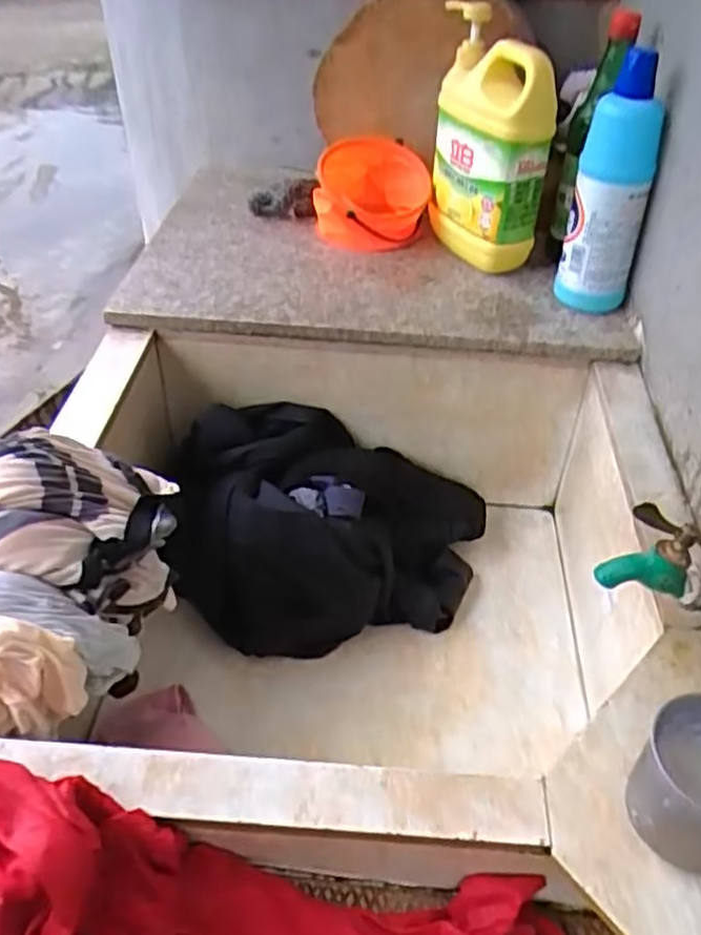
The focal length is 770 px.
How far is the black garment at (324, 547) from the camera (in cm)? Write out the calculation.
Opposite edges: (175, 531), (485, 531)
Actual size ~ 31.9 cm
Apparent size = 485 - 175 = 310 px
Depth = focal length * actual size / apparent size = 770 * 31.9 / 310 = 79.2 cm
